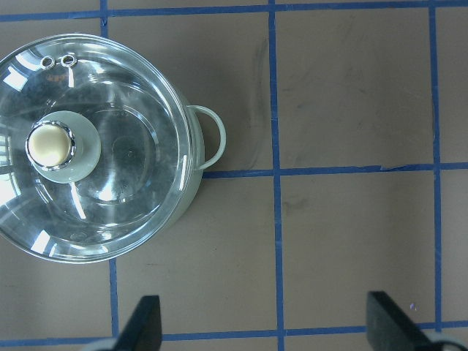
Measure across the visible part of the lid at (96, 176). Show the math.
True size ≈ 23.7 cm
Edges: (96, 36), (96, 260)
Apparent size = 260 - 36 = 224 px
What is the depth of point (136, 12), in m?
0.485
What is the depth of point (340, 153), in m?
0.494
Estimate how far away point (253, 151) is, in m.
0.492
